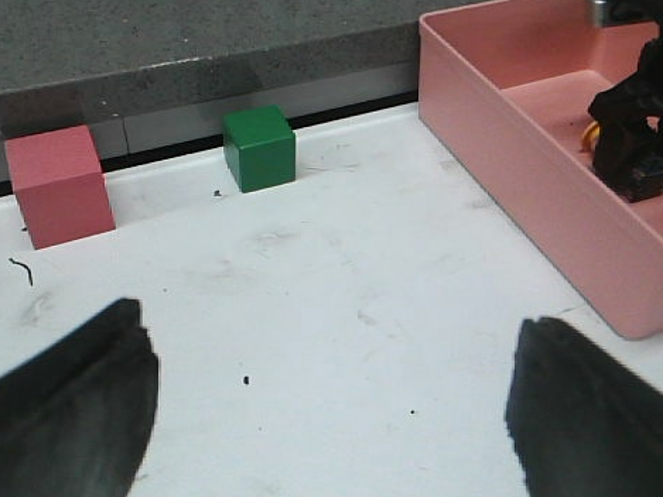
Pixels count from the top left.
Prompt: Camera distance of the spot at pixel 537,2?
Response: Approximately 63.2 cm.

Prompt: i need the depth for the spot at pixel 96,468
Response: Approximately 9.6 cm.

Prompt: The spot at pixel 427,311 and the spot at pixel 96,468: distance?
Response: Approximately 40.6 cm.

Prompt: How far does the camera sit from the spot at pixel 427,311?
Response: Approximately 49.0 cm.

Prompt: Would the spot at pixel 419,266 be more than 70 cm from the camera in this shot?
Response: No.

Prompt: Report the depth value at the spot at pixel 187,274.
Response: Approximately 50.7 cm.

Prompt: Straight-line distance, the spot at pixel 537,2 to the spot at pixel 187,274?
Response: Approximately 40.7 cm.

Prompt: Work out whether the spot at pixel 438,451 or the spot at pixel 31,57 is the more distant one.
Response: The spot at pixel 31,57.

